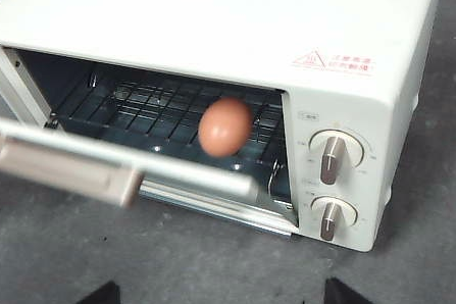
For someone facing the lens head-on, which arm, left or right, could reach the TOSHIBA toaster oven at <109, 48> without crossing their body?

right

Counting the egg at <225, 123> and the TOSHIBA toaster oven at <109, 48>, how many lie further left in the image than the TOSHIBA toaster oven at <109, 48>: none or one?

none

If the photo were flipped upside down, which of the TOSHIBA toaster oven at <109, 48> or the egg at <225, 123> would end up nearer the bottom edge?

the TOSHIBA toaster oven

